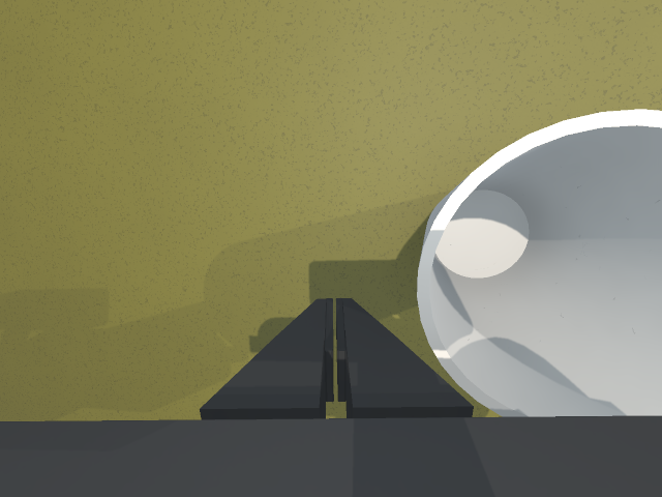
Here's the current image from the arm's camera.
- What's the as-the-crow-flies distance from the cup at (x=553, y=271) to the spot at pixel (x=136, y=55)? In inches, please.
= 10.1
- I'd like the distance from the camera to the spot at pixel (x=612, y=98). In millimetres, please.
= 129
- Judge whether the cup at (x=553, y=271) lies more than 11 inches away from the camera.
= No.
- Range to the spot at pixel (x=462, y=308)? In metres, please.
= 0.115
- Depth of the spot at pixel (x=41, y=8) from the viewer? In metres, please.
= 0.184
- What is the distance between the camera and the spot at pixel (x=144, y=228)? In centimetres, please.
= 19.8
